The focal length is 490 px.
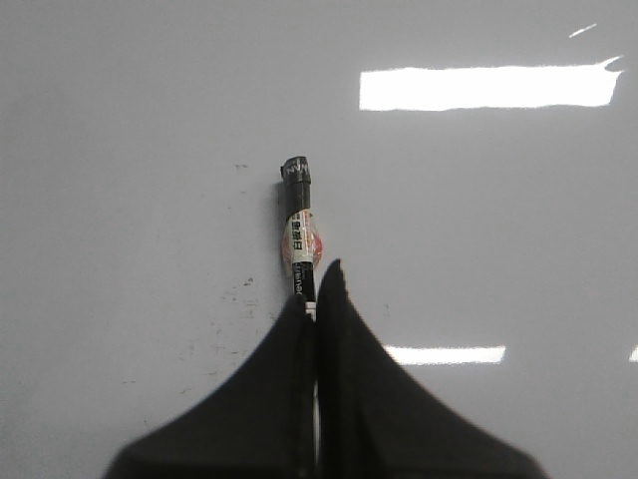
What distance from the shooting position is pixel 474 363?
344 mm

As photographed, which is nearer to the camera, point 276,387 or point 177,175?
point 276,387

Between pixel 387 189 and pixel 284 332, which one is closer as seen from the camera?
pixel 284 332

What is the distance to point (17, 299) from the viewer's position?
0.351 metres

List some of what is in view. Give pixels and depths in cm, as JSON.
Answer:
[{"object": "black marker", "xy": [296, 235], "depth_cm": 34.5}]

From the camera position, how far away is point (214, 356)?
1.120 feet

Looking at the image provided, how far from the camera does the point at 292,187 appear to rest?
355 mm

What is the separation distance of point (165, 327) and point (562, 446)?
0.281 meters

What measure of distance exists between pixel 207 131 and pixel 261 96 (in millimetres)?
53

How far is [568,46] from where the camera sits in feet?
1.384

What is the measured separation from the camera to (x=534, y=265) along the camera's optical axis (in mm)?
367

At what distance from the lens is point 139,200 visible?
0.376 meters

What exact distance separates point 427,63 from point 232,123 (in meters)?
0.171

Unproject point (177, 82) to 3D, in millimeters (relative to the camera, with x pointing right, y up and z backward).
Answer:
(-117, 111, -406)

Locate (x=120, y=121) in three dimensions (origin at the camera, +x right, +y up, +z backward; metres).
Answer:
(-0.160, 0.077, -0.394)

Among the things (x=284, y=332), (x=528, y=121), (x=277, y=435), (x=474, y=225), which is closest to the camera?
(x=277, y=435)

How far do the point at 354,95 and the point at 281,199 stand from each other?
0.355 feet

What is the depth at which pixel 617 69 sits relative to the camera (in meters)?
0.417
